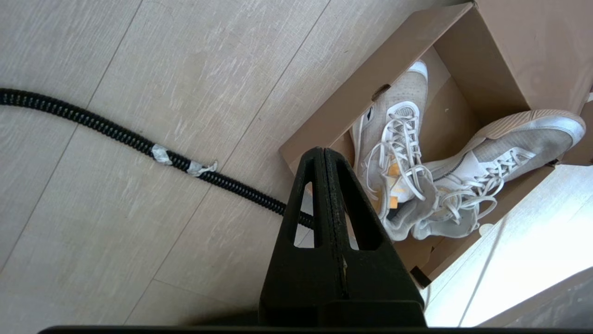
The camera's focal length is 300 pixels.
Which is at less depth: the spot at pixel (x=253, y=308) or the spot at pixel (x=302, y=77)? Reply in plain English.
Of the spot at pixel (x=253, y=308) and the spot at pixel (x=302, y=77), nearest the camera position is the spot at pixel (x=302, y=77).

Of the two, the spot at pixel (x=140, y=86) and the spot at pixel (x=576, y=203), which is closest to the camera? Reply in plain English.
Of the spot at pixel (x=576, y=203) and the spot at pixel (x=140, y=86), the one nearer the lens is the spot at pixel (x=140, y=86).

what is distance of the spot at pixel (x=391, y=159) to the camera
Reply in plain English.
The spot at pixel (x=391, y=159) has a depth from the camera of 46.1 centimetres.

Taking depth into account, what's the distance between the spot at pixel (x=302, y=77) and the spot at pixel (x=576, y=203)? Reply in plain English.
A straight line from the spot at pixel (x=302, y=77) to the spot at pixel (x=576, y=203) would be 75.4 centimetres long.

